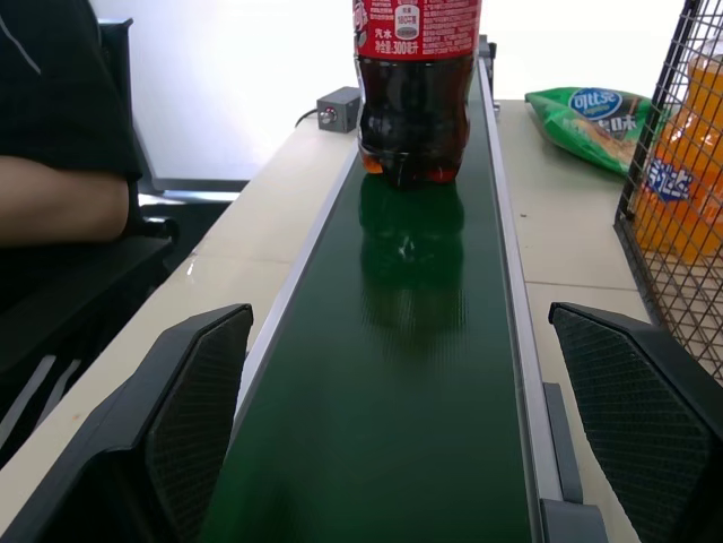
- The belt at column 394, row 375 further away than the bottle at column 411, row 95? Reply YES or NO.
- NO
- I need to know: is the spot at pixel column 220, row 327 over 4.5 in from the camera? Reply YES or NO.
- NO
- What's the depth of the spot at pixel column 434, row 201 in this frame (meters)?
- That's 0.224 m.
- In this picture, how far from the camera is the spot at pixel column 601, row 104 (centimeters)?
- 45.6 cm.
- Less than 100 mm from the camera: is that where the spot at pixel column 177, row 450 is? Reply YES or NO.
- YES
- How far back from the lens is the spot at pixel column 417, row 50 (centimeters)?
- The spot at pixel column 417, row 50 sits about 19.1 cm away.
